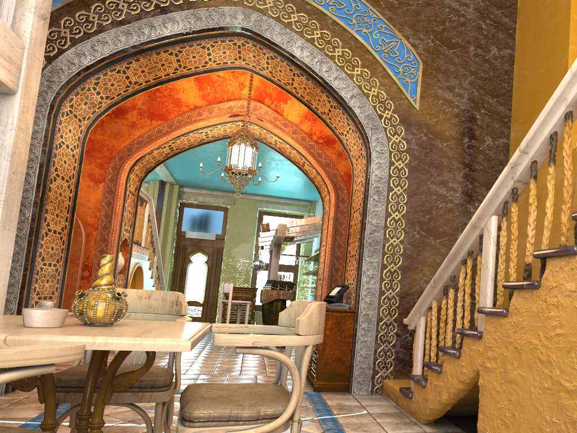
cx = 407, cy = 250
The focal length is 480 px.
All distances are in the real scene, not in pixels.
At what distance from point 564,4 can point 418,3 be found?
77.9 inches

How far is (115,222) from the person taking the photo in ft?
26.7

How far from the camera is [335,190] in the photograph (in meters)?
9.32

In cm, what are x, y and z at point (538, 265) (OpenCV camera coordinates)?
(167, 18, 593)

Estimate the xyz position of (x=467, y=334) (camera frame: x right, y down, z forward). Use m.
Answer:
(0.52, 0.67, 3.84)

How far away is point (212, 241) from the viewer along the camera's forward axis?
635 inches

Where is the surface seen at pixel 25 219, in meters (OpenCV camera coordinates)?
(-3.98, -0.33, 5.03)

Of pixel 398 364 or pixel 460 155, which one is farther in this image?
pixel 460 155

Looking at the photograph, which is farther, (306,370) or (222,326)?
(222,326)

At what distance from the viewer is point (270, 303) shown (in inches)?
405

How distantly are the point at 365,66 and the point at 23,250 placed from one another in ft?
14.5

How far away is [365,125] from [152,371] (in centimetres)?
412

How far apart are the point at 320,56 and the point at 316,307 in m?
4.63

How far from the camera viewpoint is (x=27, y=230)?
16.5ft

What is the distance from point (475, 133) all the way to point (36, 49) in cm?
496

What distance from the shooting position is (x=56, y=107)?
17.4 ft

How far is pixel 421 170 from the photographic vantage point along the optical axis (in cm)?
652

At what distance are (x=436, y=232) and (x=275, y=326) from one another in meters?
3.88

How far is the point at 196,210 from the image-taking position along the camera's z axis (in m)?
16.0

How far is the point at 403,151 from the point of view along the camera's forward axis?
6.46 m

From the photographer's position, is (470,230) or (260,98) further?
(260,98)

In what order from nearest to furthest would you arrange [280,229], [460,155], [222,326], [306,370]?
1. [306,370]
2. [222,326]
3. [460,155]
4. [280,229]

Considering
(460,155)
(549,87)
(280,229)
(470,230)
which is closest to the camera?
(470,230)
